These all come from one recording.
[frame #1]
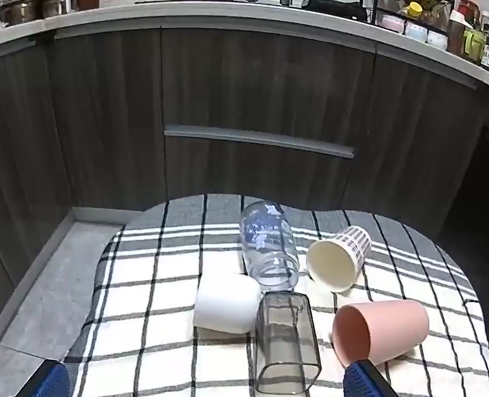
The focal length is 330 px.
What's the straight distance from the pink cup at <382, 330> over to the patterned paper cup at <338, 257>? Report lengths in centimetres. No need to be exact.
12 centimeters
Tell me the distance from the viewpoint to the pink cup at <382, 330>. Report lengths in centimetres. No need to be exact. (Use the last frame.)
30 centimeters
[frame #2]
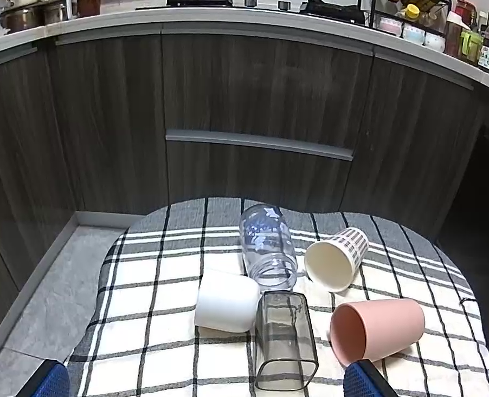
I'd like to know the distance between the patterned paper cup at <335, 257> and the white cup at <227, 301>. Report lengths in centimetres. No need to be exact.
16 centimeters
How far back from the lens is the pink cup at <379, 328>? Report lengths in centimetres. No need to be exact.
31 centimeters
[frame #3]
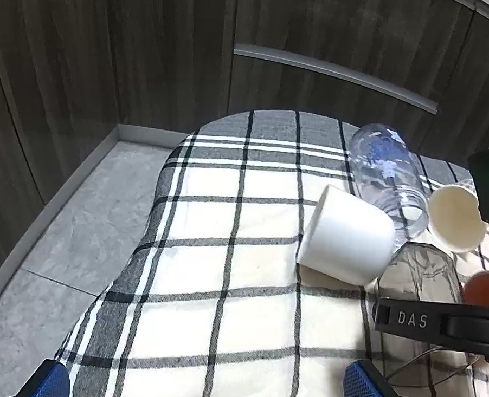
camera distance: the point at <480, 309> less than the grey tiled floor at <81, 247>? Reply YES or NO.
YES
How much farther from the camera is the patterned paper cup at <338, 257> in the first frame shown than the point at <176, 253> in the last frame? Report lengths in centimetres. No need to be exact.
14 centimeters
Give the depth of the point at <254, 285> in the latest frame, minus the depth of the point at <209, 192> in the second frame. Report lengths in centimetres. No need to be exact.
-87 centimeters
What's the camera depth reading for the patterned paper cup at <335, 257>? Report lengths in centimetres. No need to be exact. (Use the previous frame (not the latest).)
42 centimeters
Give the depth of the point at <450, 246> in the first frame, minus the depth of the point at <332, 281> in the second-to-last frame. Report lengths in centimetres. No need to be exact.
56 centimeters
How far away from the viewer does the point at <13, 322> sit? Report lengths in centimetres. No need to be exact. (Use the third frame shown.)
63 centimeters
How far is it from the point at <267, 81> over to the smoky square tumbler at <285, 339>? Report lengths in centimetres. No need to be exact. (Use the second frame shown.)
79 centimeters
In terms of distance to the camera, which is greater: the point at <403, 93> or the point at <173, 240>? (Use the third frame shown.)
The point at <403, 93>
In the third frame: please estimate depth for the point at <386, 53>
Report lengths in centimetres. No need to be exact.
77 centimeters
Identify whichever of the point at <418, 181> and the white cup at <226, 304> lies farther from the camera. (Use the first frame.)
The point at <418, 181>
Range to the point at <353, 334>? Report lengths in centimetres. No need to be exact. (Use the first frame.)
35 centimeters
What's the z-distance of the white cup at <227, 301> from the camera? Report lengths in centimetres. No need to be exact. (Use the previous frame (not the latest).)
33 centimeters
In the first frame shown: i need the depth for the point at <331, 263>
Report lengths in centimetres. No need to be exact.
42 centimeters
